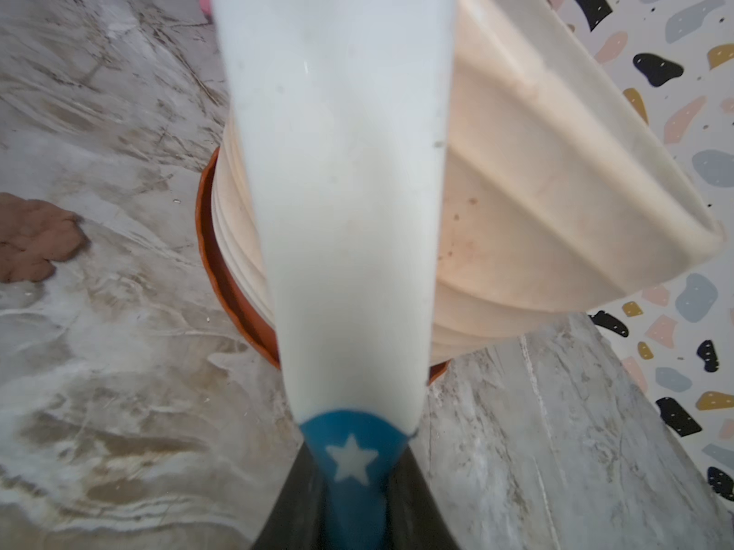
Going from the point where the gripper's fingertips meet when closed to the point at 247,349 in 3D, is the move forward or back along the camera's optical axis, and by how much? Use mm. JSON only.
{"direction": "forward", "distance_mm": 80}

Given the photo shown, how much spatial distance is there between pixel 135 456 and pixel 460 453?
19.9cm

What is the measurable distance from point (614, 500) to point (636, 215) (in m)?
0.365

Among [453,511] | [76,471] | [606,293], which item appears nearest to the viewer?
[606,293]

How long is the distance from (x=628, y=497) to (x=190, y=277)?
440 mm

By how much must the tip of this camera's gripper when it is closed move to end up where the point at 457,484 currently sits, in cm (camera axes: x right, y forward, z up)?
(6.4, 11.8, -8.3)

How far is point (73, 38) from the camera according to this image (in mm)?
199

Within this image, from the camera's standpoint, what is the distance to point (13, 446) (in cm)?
11.3

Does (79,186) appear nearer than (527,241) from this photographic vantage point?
No

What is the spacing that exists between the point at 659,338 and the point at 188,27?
660mm

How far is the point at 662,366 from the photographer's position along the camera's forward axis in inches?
17.87

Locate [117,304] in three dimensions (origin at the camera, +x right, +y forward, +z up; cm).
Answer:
(-12.5, 15.0, -1.4)

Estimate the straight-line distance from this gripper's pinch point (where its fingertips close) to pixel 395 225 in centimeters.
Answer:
7.2

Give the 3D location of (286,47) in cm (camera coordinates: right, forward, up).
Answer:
(-1.2, 4.5, 3.1)

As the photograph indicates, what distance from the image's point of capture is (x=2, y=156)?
149 mm

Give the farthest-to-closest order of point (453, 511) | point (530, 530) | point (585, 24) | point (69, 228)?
point (585, 24)
point (530, 530)
point (453, 511)
point (69, 228)

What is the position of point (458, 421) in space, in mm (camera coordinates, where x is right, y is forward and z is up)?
(69, 238, -104)

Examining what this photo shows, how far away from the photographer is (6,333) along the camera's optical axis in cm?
12.4

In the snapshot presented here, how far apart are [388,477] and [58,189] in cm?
20.8

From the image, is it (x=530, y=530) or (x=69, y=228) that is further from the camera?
(x=530, y=530)

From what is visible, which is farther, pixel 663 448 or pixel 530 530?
pixel 663 448

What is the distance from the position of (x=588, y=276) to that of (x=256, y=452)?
0.160 meters

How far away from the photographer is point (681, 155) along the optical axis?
1.263 feet

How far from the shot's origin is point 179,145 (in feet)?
0.684

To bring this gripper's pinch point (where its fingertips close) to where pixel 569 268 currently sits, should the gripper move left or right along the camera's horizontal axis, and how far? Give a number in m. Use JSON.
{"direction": "right", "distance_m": 0.053}

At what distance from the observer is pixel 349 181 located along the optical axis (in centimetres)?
5.1

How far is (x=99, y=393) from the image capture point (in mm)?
132
